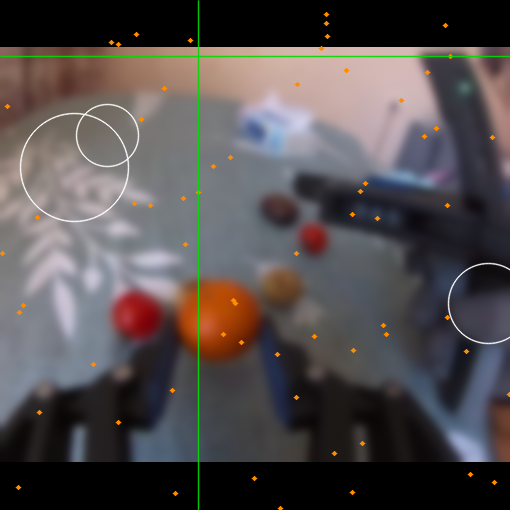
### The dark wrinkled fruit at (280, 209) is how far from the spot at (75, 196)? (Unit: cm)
Around 20.3 cm

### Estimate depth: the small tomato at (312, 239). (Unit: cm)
Around 23.2 cm

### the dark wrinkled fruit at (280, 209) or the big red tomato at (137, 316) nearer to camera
The big red tomato

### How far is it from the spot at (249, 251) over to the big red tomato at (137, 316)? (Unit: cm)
Around 11.6 cm

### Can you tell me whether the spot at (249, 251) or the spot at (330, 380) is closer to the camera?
The spot at (330, 380)

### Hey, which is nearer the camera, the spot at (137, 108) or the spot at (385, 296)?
The spot at (385, 296)

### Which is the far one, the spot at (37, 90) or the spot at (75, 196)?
The spot at (37, 90)

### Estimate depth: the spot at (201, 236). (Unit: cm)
Around 22.1 cm

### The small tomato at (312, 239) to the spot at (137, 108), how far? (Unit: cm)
Around 41.3 cm

